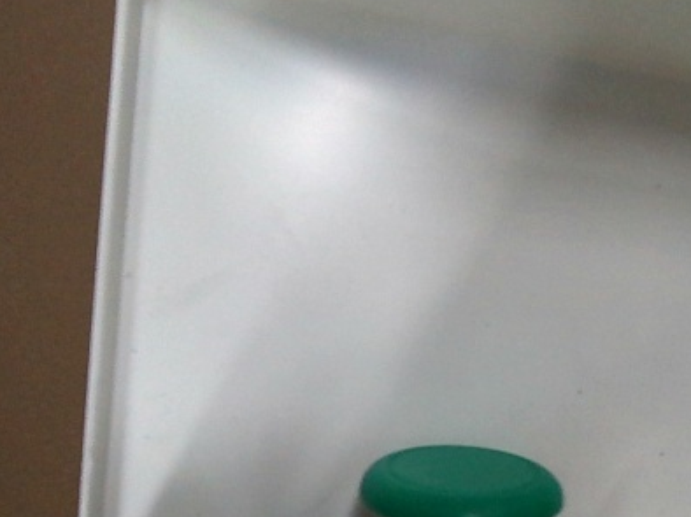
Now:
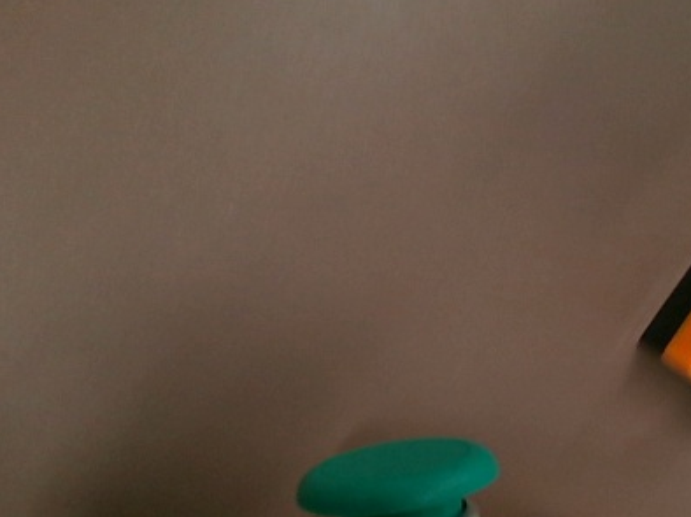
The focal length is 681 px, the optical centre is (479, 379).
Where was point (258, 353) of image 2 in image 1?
out of view
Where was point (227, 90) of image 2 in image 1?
out of view
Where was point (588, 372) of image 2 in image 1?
out of view
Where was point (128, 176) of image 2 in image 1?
out of view
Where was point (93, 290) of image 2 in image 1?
out of view
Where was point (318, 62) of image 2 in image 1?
out of view
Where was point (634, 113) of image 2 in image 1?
out of view
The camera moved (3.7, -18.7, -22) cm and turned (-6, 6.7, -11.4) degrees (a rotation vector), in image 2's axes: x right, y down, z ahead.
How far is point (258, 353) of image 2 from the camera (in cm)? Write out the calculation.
Same point in image 1: out of view, so can't triangulate
Depth by eye ≈ 37.8 cm
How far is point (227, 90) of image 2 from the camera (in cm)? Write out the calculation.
Same point in image 1: out of view, so can't triangulate
Depth by eye ≈ 33.7 cm
